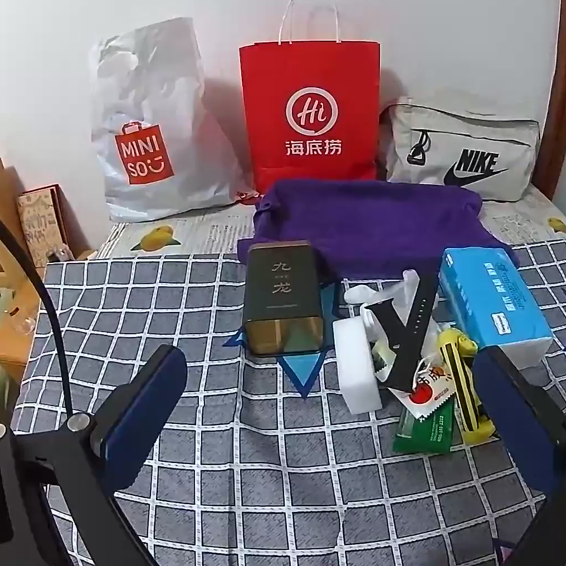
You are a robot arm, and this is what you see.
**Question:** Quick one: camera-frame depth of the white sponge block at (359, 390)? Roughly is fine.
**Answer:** The white sponge block at (359, 390) sits 27cm from the camera.

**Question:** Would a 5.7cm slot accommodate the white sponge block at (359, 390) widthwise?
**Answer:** Yes

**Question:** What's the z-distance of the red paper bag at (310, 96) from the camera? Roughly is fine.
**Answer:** The red paper bag at (310, 96) appears at a camera distance of 51cm.

